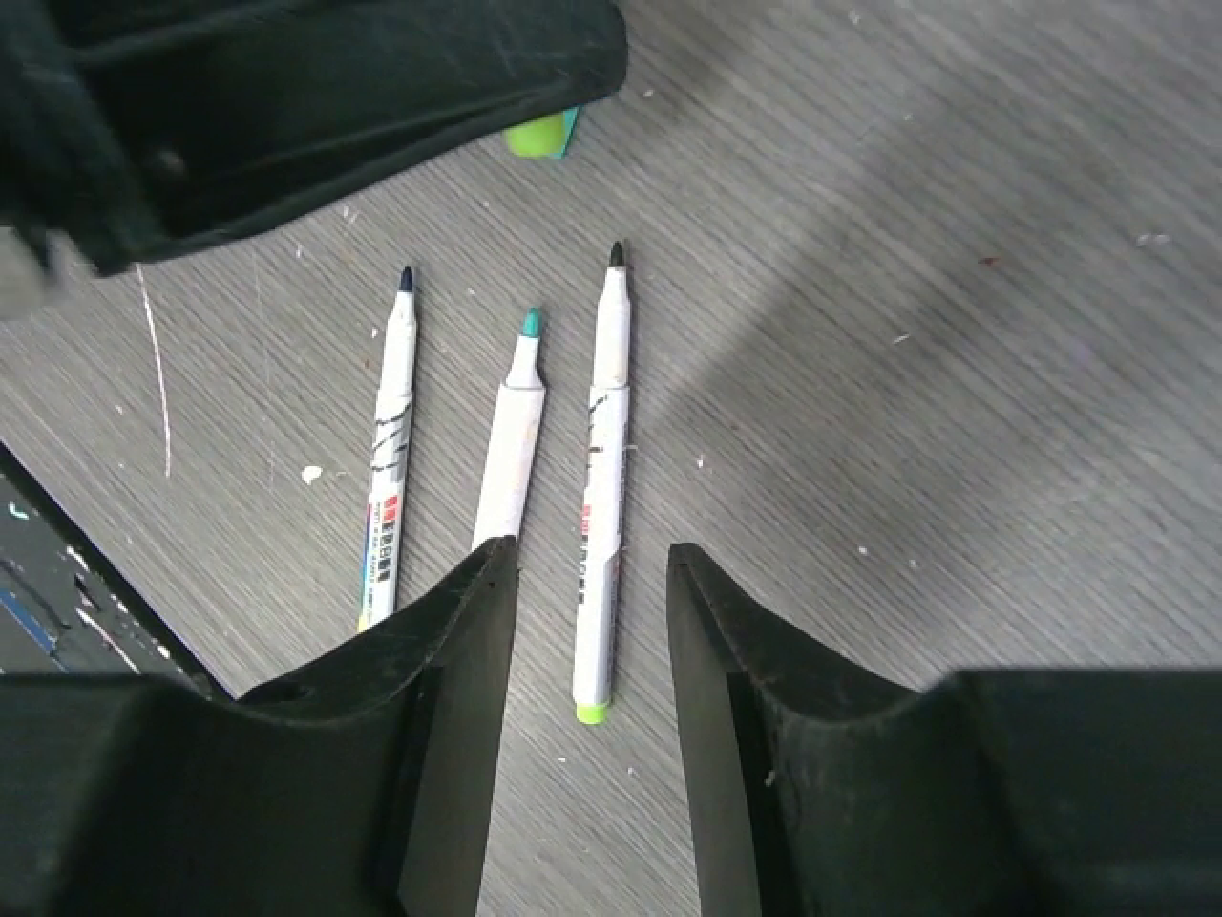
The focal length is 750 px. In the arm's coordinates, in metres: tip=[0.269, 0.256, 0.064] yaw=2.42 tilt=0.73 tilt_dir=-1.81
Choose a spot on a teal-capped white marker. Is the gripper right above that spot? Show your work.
Teal-capped white marker: pixel (520, 400)
Where the gripper would land: (669, 490)
Error right in the image ≈ -0.039 m
Error up in the image ≈ 0.023 m
Image right, in the arm's axes = (cos(yaw), sin(yaw)) = (cos(2.42), sin(2.42)) = (-0.751, 0.661)
Image up, in the arm's axes = (-sin(yaw), cos(yaw)) = (-0.661, -0.751)
Move = error right * image right + error up * image up = -0.039 * (-0.751, 0.661) + 0.023 * (-0.661, -0.751) = (0.014, -0.043) m
Target = tip + move = (0.269, 0.256) + (0.014, -0.043) = (0.283, 0.213) m
Distance to move = sqrt(0.014^2 + (-0.043)^2) = 0.045 m
Lined up (within 0.02 m)? 0.045 >= 0.02, so no
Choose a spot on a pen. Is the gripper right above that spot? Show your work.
Pen: pixel (608, 390)
Where the gripper would land: (669, 490)
Error right in the image ≈ -0.015 m
Error up in the image ≈ 0.026 m
Image right, in the arm's axes = (cos(yaw), sin(yaw)) = (cos(2.42), sin(2.42)) = (-0.751, 0.661)
Image up, in the arm's axes = (-sin(yaw), cos(yaw)) = (-0.661, -0.751)
Move = error right * image right + error up * image up = -0.015 * (-0.751, 0.661) + 0.026 * (-0.661, -0.751) = (-0.006, -0.029) m
Target = tip + move = (0.269, 0.256) + (-0.006, -0.029) = (0.263, 0.227) m
Distance to move = sqrt((-0.006)^2 + (-0.029)^2) = 0.030 m
Lined up (within 0.02 m)? 0.030 >= 0.02, so no
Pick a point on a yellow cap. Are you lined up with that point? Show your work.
Yellow cap: pixel (592, 715)
Where the gripper would land: (669, 490)
Error right in the image ≈ -0.021 m
Error up in the image ≈ -0.069 m
Image right, in the arm's axes = (cos(yaw), sin(yaw)) = (cos(2.42), sin(2.42)) = (-0.751, 0.661)
Image up, in the arm's axes = (-sin(yaw), cos(yaw)) = (-0.661, -0.751)
Move = error right * image right + error up * image up = -0.021 * (-0.751, 0.661) + (-0.069) * (-0.661, -0.751) = (0.061, 0.038) m
Target = tip + move = (0.269, 0.256) + (0.061, 0.038) = (0.330, 0.294) m
Distance to move = sqrt(0.061^2 + 0.038^2) = 0.072 m
Lined up (within 0.02 m)? 0.072 >= 0.02, so no
